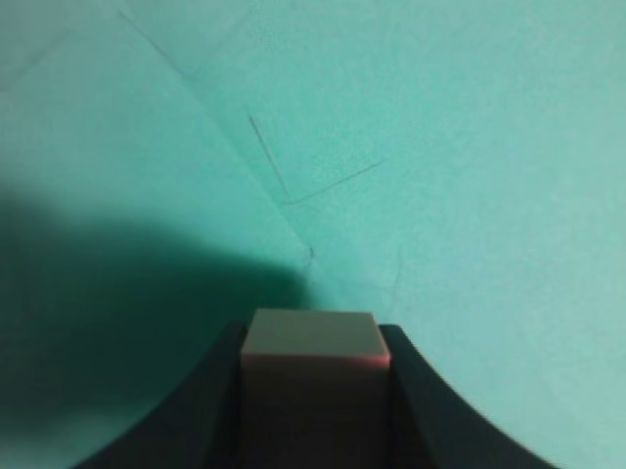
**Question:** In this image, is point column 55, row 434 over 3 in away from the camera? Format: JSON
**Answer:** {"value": true}

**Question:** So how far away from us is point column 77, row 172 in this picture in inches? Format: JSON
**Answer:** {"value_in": 5.6}

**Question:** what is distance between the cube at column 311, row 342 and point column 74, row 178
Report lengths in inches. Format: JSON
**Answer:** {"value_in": 3.5}

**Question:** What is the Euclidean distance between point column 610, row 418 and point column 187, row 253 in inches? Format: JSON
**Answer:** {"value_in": 6.1}

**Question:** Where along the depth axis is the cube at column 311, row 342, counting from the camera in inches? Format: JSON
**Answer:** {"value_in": 4.0}

